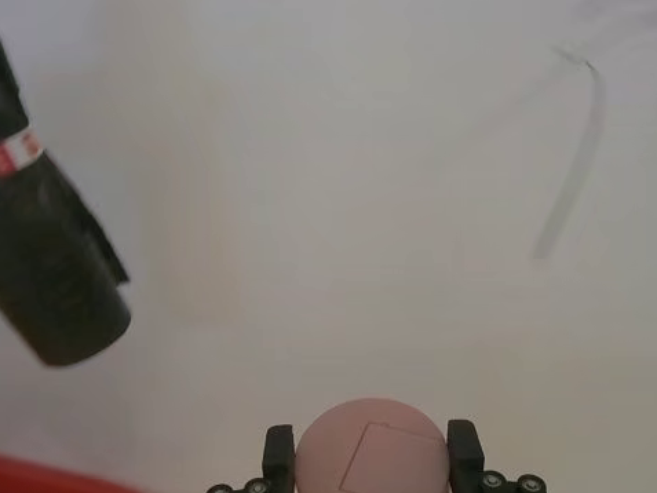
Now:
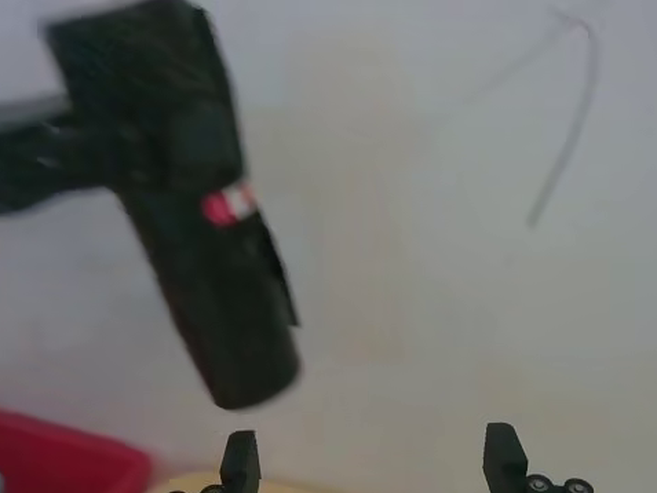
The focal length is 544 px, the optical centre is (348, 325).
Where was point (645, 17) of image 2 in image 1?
[648, 56]
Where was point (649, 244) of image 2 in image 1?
[656, 277]
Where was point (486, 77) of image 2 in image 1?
[490, 115]
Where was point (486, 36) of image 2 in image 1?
[490, 75]
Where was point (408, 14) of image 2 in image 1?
[410, 53]
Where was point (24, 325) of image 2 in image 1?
[14, 366]
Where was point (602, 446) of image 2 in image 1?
[612, 477]
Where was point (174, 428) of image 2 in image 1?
[172, 468]
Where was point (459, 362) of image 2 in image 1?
[465, 396]
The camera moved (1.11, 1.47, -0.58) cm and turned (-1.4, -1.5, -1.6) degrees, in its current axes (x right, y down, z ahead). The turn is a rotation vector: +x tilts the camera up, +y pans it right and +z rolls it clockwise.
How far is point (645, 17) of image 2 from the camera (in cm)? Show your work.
In image 1: (648, 56)
Lens distortion: small
Without the rotation = (648, 56) rotated by (1.4, 1.5, 1.6) degrees = (679, 44)
Shift in x = 679 - 645 = 34 px
Pixels from centre = 679 - 348 = 331 px
Depth = (focal length * move right - pixels from centre * move ahead) / shift = (544 * 1.11 - 331 * (-0.58)) / 34 = (603.84 - (-191.98)) / 34 = 795.82 / 34 = 23.4 cm
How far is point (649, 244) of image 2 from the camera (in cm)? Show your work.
In image 1: (656, 277)
Lens distortion: small
Without the rotation = (656, 277) rotated by (1.4, 1.5, 1.6) degrees = (677, 272)
Shift in x = 677 - 649 = 28 px
Pixels from centre = 677 - 348 = 329 px
Depth = (focal length * move right - pixels from centre * move ahead) / shift = (544 * 1.11 - 329 * (-0.58)) / 28 = (603.84 - (-190.82)) / 28 = 794.66 / 28 = 28.4 cm
